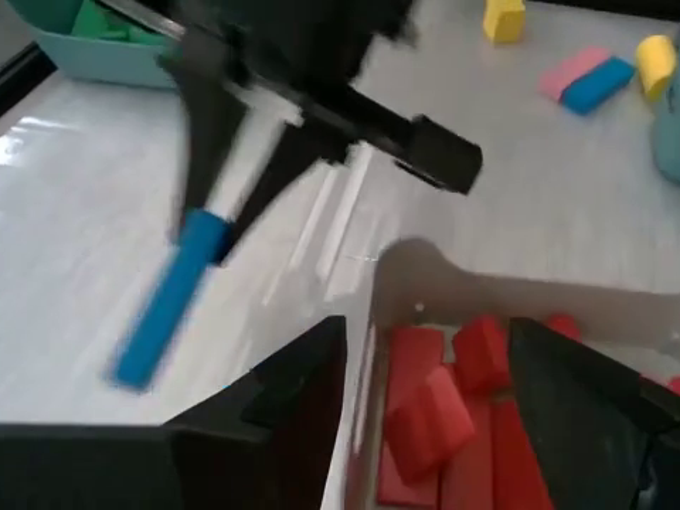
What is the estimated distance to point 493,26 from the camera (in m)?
0.46

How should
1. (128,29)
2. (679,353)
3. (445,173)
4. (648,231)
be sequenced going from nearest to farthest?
1. (445,173)
2. (679,353)
3. (648,231)
4. (128,29)

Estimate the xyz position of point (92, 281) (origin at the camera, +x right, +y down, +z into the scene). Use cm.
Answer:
(-16.6, 1.8, 31.9)

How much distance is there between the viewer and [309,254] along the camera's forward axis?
324 mm

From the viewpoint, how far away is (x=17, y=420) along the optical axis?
266 millimetres

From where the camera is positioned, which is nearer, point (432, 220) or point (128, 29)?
point (432, 220)

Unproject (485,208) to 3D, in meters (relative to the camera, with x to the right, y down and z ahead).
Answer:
(0.110, -0.035, 0.341)

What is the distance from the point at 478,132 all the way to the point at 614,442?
367mm

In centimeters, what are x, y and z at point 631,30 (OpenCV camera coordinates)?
(32.2, -24.9, 48.3)

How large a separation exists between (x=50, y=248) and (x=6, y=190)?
79 mm

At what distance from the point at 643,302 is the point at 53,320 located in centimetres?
35.1

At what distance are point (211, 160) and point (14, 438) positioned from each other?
0.17 meters

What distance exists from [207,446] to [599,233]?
348 millimetres

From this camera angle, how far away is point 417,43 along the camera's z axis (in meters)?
0.48

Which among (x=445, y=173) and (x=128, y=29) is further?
(x=128, y=29)

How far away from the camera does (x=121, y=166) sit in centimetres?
38.4

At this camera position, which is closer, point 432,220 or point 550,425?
point 550,425

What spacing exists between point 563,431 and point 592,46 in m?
0.52

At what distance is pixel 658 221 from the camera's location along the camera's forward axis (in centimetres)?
32.8

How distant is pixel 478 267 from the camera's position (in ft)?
1.02

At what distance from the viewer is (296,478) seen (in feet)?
0.23

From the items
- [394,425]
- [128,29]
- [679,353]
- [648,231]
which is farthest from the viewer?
[128,29]

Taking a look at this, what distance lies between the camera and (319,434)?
0.08m
